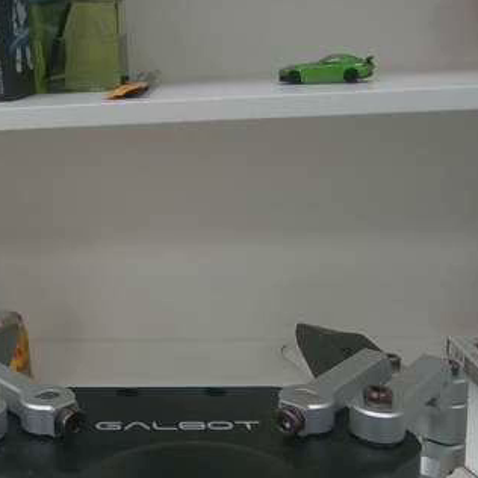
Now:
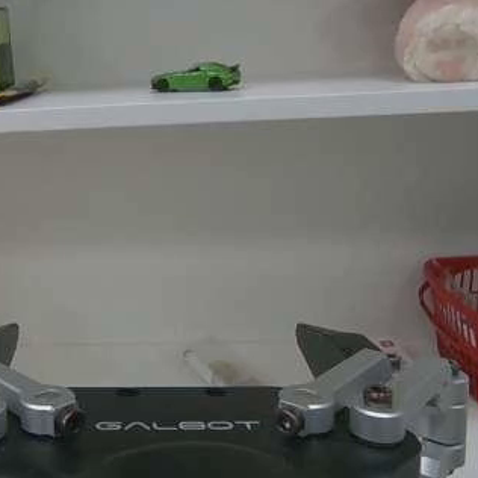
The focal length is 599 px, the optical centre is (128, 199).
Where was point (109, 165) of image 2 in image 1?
[208, 159]
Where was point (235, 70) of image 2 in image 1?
[369, 62]
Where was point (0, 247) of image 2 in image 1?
[93, 241]
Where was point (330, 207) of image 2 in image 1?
[432, 203]
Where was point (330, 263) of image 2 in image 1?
[429, 259]
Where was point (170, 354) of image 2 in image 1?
[264, 350]
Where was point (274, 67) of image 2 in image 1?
[381, 60]
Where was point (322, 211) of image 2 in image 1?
[424, 206]
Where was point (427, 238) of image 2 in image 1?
out of view
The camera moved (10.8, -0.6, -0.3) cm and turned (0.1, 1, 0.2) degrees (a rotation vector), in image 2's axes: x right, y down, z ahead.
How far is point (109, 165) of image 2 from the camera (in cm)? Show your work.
Match in image 1: (208, 159)
Lens distortion: small
Corrected for the turn = (208, 159) rotated by (-0.1, -1, -0.2) degrees = (197, 160)
Disparity in x = 197 - 109 = 88 px
Pixels from centre = 197 - 128 = 69 px
Depth = (focal length * move right - pixels from centre * move ahead) / disparity = (599 * 10.8 - 69 * (-0.3)) / 88 = (6469.2 - (-20.7)) / 88 = 6489.9 / 88 = 73.7 cm
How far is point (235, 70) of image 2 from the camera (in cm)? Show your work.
Match in image 1: (369, 62)
Lens distortion: small
Corrected for the turn = (369, 62) rotated by (-0.1, -1, -0.2) degrees = (356, 63)
Disparity in x = 356 - 235 = 121 px
Pixels from centre = 356 - 128 = 228 px
Depth = (focal length * move right - pixels from centre * move ahead) / disparity = (599 * 10.8 - 228 * (-0.3)) / 121 = (6469.2 - (-68.4)) / 121 = 6537.6 / 121 = 54.0 cm
